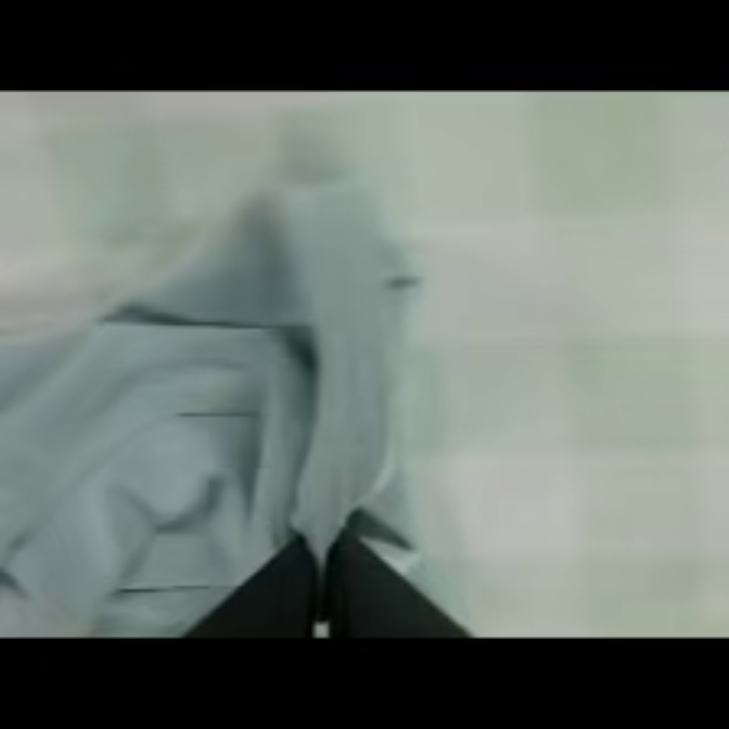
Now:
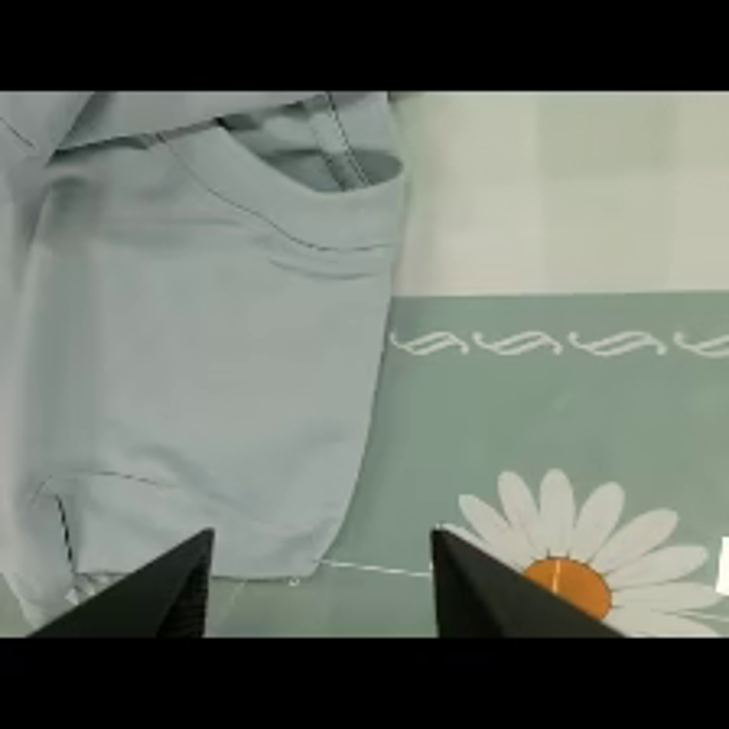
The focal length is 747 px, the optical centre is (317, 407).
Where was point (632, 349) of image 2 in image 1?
out of view
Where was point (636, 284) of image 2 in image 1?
out of view
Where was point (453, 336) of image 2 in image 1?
out of view
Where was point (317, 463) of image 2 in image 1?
out of view
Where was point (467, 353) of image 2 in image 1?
out of view
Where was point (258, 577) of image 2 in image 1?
out of view
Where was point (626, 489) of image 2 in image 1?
out of view
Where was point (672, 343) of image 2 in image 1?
out of view
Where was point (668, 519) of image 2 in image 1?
out of view
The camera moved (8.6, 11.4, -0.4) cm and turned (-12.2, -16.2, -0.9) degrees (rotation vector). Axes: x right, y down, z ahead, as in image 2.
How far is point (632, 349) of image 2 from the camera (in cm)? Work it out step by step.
Same point in image 1: out of view, so can't triangulate
Depth by eye ≈ 27.1 cm
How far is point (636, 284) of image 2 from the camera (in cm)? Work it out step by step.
Same point in image 1: out of view, so can't triangulate
Depth by eye ≈ 26.1 cm
